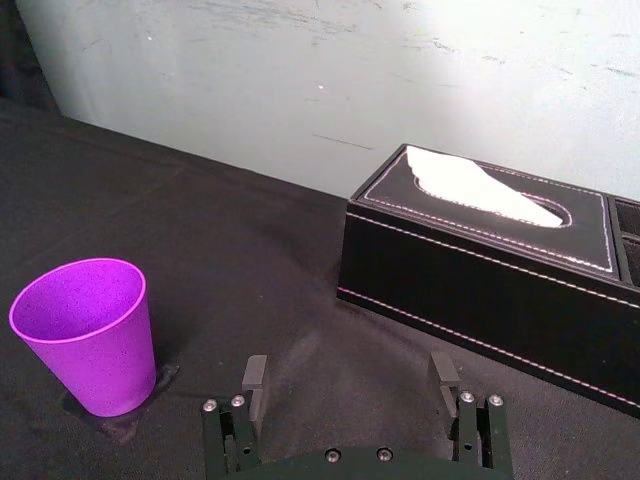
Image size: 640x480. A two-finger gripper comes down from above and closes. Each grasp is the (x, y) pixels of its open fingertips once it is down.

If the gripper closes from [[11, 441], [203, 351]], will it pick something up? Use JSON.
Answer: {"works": false, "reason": "slips"}

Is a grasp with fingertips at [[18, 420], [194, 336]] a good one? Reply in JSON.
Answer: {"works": false, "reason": "slips"}

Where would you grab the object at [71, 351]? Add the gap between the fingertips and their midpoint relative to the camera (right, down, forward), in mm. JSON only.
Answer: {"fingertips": [[8, 369], [170, 301]], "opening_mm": 86, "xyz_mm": [-130, 49, 225]}

